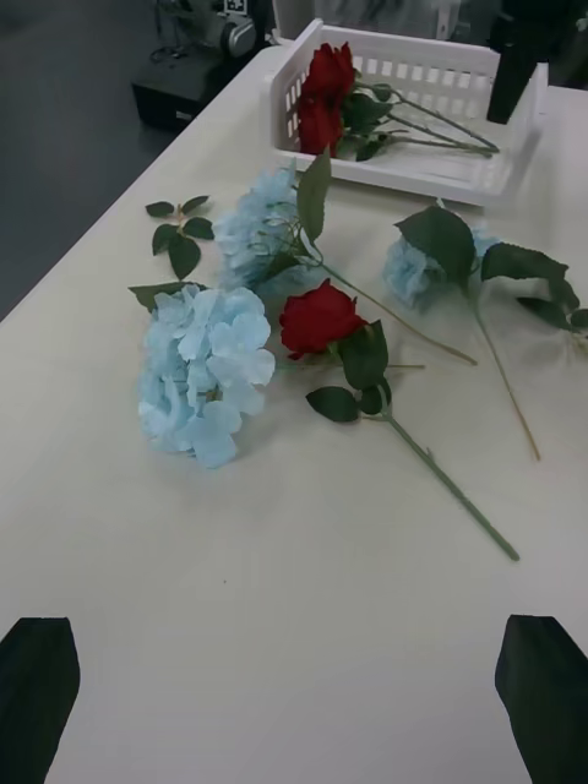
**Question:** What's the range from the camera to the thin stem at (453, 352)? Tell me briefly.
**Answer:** The camera is 52.0 cm from the thin stem at (453, 352).

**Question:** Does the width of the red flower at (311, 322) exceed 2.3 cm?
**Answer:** yep

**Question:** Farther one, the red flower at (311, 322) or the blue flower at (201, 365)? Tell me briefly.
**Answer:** Looks like the red flower.

